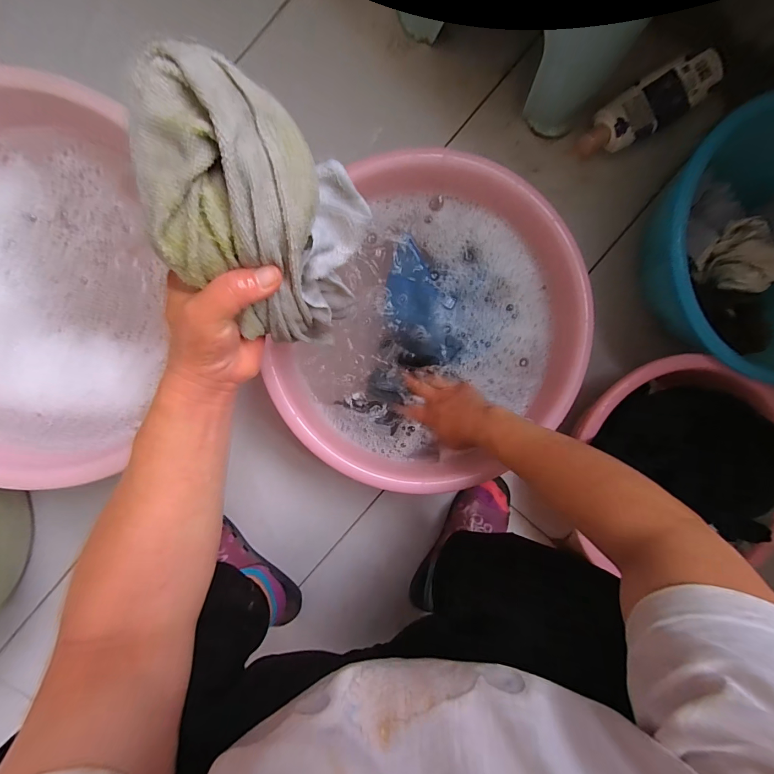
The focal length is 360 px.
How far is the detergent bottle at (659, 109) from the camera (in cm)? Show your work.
Endpoints: (577, 153), (721, 58)
Real size ≈ 26.0 cm
Apparent size = √((721 - 577)² + (153 - 58)²) = 173 px
Distance = focal length × real size / apparent size = 360 × 26.0 / 173 = 54.1 cm
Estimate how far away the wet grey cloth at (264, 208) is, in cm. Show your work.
Endpoints: (132, 82), (352, 304)
Real size ≈ 20.0 cm
Apparent size = √((352 - 132)² + (304 - 82)²) = 313 px
Distance = focal length × real size / apparent size = 360 × 20.0 / 313 = 23.0 cm
